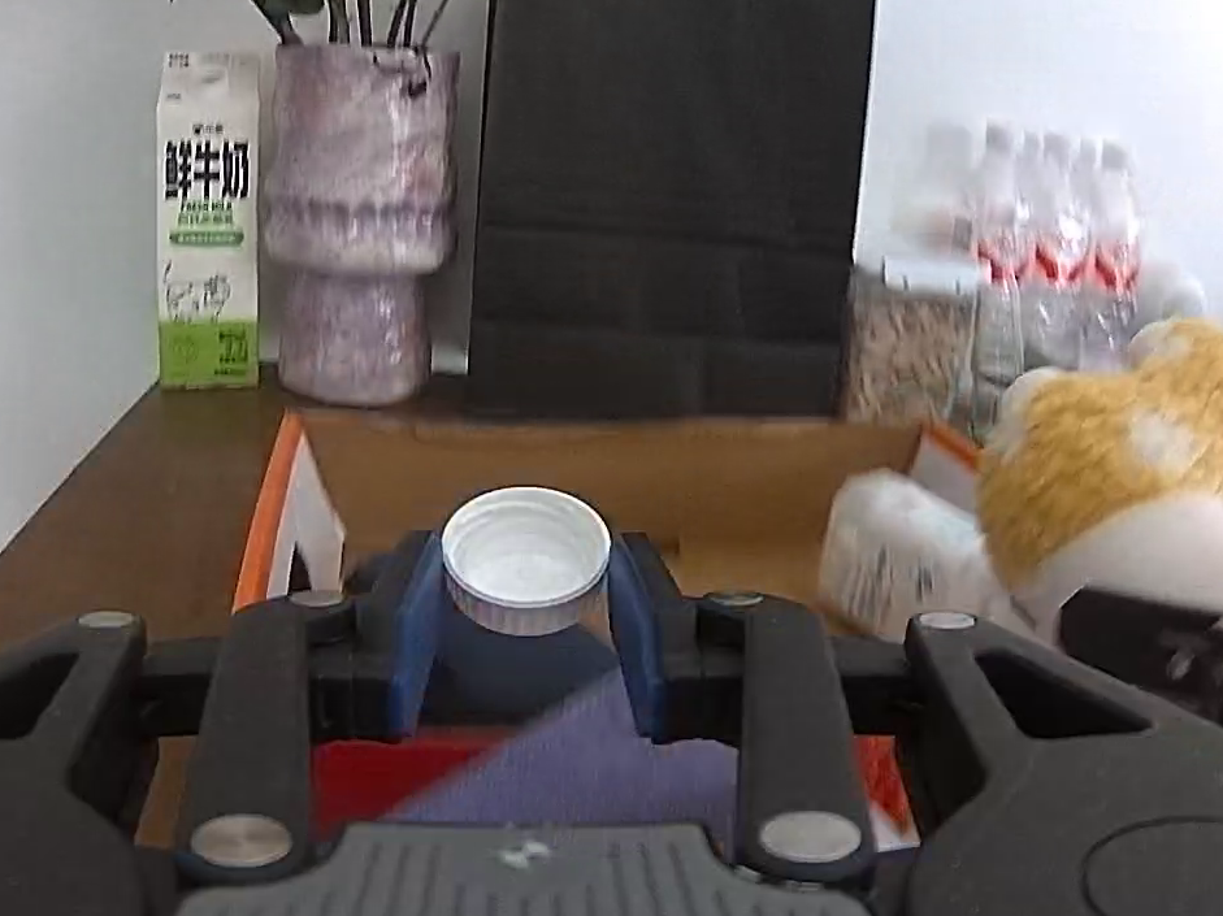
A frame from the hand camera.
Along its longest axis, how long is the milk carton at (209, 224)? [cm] Along its longest axis, the milk carton at (209, 224) measures 23.8 cm.
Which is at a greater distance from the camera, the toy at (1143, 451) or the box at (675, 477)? Comparing how far the toy at (1143, 451) and the box at (675, 477) are from the camera, the farther is the box.
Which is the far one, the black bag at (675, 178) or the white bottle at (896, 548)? Looking at the black bag at (675, 178) and the white bottle at (896, 548), the one further back is the black bag.
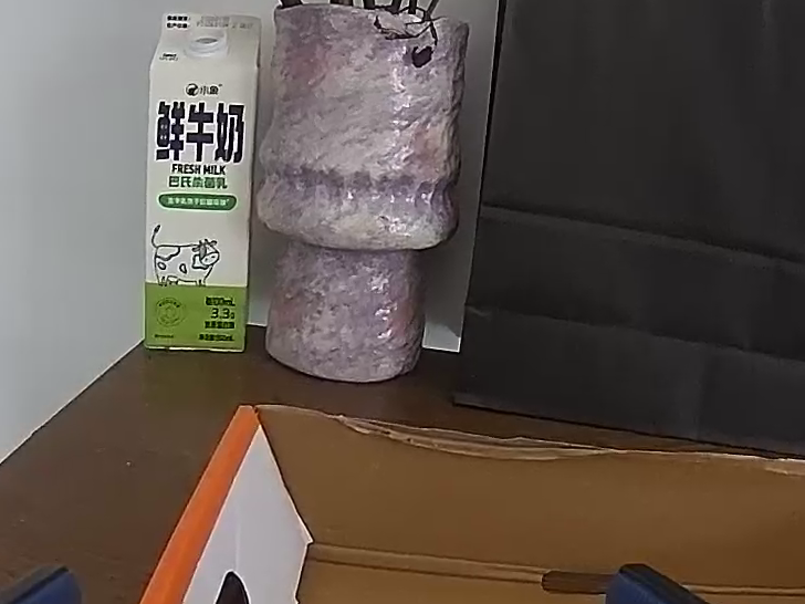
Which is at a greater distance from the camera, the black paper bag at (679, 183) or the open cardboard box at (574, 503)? Comparing how far the black paper bag at (679, 183) and the open cardboard box at (574, 503) are from the camera, the farther is the black paper bag.
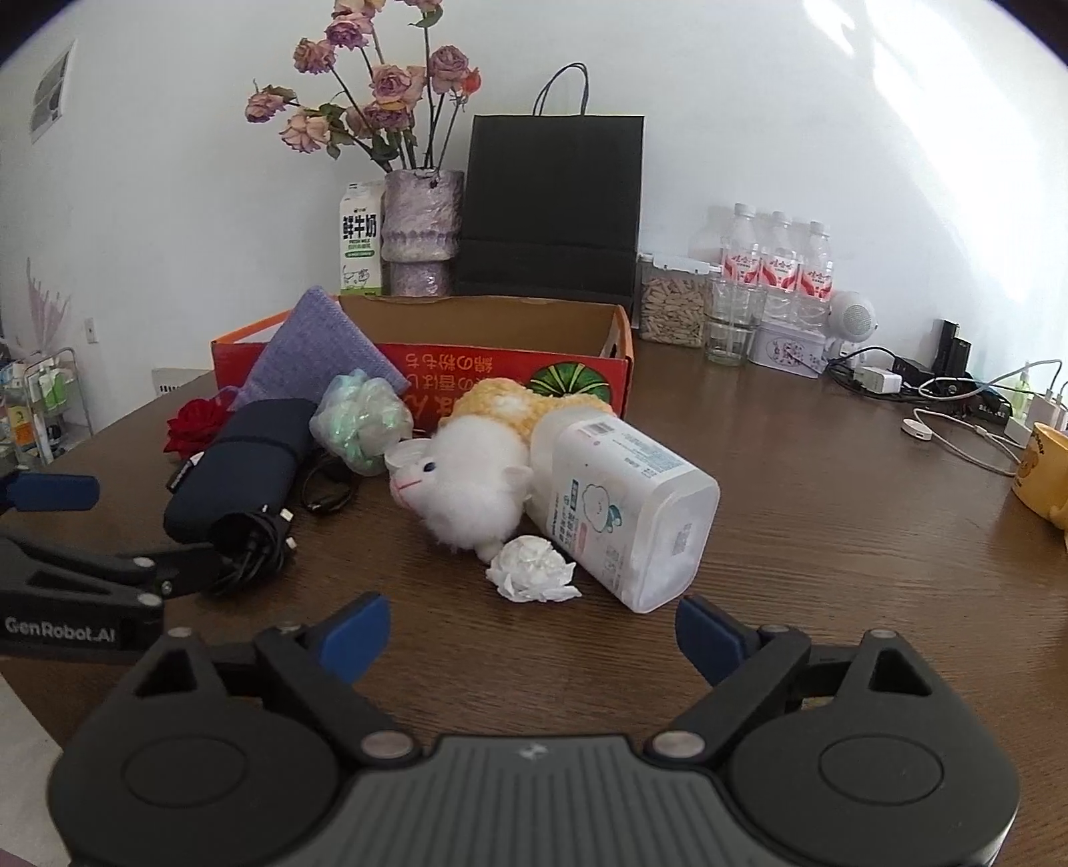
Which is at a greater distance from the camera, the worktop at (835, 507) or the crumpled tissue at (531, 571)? Comparing how far the worktop at (835, 507) and the crumpled tissue at (531, 571) are from the camera, the farther is the worktop.
